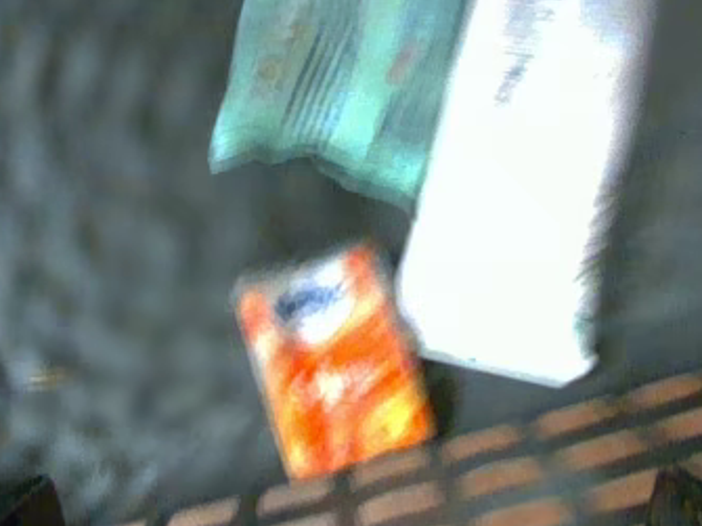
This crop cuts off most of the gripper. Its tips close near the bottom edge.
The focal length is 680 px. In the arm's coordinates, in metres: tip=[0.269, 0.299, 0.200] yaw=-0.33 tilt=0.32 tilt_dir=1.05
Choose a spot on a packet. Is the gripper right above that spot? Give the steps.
Packet: at (332, 361)
Spot straight below the gripper: (333, 312)
Gap right in the picture ~ 0.000 m
Gap up in the picture ~ -0.017 m
Picture right, in the arm's axes = (cos(yaw), sin(yaw)) = (cos(-0.33), sin(-0.33)) = (0.946, -0.324)
Picture up, in the arm's axes = (-sin(yaw), cos(yaw)) = (0.324, 0.946)
Move = gap right * picture right + gap up * picture up = 0.000 * (0.946, -0.324) + (-0.017) * (0.324, 0.946) = (-0.006, -0.016) m
New position = tip + move = (0.269, 0.299) + (-0.006, -0.016) = (0.263, 0.283) m
Length of the move = sqrt((-0.006)**2 + (-0.016)**2) = 0.017 m
Lined up (within 0.02 m)? 0.017 < 0.02, so yes
